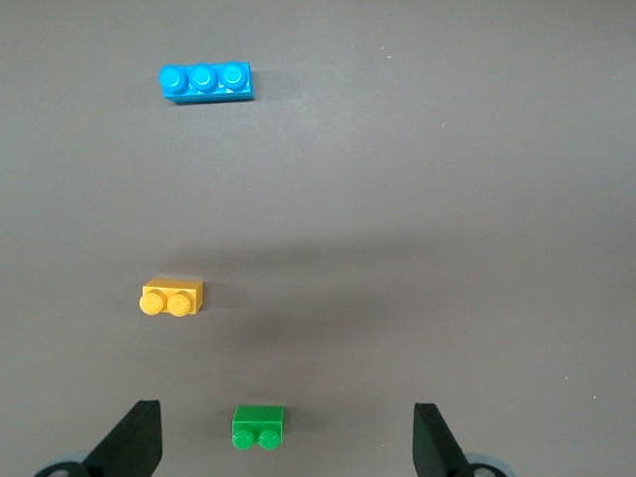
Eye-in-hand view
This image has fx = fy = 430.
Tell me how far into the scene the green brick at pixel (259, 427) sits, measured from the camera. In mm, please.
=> 528
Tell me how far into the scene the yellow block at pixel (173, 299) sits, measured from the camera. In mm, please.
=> 483
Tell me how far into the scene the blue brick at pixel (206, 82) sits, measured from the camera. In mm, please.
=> 450
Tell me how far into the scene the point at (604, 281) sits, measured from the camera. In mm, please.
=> 557
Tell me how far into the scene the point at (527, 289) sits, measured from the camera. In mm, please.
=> 555
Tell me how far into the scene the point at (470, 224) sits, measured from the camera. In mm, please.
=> 538
